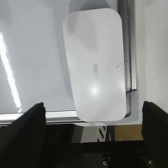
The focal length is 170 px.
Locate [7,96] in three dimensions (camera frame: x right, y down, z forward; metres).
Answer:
(-0.111, 0.018, 0.259)

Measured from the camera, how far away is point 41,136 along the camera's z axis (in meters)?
0.107

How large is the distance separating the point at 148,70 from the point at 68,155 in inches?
7.57

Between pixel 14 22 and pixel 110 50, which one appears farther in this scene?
pixel 14 22

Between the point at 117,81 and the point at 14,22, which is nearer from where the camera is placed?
the point at 117,81

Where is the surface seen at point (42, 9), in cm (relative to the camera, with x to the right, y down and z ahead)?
(-5.0, -8.8, 20.7)

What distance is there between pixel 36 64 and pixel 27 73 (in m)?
0.018

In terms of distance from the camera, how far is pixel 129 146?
284 millimetres

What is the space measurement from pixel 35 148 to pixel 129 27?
0.164 metres

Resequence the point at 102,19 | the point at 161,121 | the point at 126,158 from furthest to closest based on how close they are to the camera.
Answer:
the point at 126,158 → the point at 102,19 → the point at 161,121

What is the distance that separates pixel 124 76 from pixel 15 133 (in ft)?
0.442

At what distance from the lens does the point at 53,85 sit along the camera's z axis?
0.792 ft

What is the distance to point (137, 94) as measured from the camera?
0.220 meters

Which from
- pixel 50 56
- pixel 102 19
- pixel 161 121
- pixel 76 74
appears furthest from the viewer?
pixel 50 56

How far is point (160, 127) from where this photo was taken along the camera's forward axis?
0.087 m

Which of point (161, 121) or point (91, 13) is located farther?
point (91, 13)

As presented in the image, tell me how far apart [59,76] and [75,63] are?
0.050 m

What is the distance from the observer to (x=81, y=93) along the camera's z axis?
205 mm

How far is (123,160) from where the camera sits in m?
0.274

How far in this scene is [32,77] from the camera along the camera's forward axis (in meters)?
0.241

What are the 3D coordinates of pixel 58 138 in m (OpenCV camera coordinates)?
(-0.044, 0.096, 0.311)

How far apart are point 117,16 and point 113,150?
210 millimetres

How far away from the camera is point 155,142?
92mm
